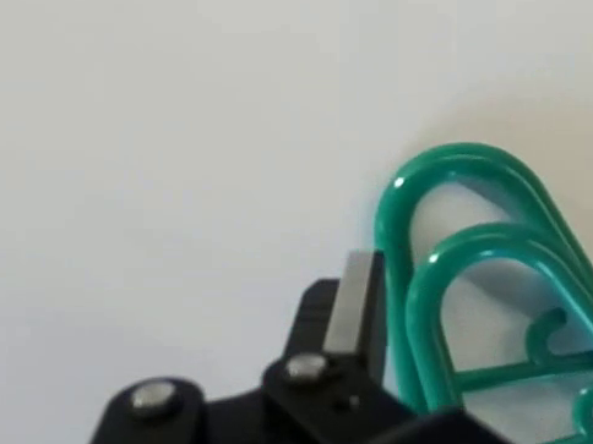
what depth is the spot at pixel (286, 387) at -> 4.5 inches
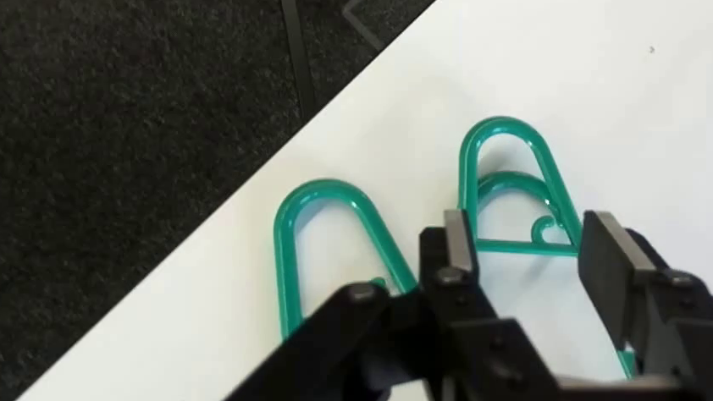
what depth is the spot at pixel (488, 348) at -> 3.7 inches
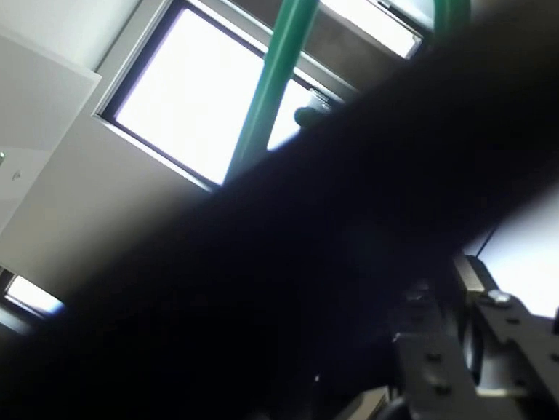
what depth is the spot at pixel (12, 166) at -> 86.0 inches
